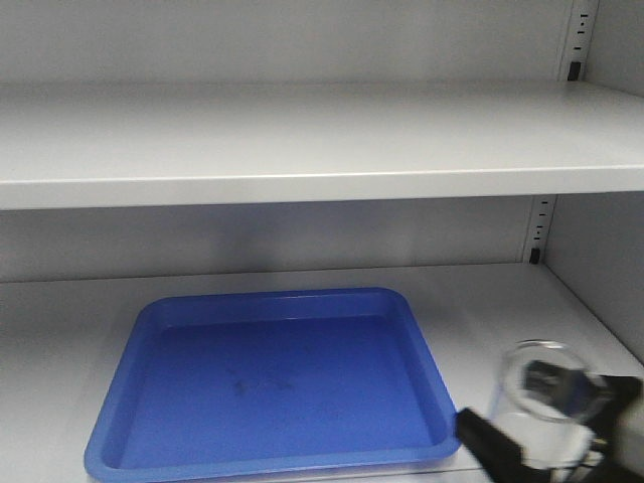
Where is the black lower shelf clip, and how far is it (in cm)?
(535, 252), 77.9 cm
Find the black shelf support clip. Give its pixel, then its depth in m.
(576, 67), 0.658 m
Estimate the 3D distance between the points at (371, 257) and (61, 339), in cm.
44.0
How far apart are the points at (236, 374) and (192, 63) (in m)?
0.390
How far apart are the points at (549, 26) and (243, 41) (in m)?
0.399
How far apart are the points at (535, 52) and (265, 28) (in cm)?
35.9
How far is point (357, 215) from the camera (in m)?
0.744
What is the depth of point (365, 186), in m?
0.327
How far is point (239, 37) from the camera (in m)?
0.622
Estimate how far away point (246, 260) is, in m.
0.758
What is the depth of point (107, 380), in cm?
54.5
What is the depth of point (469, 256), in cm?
78.3
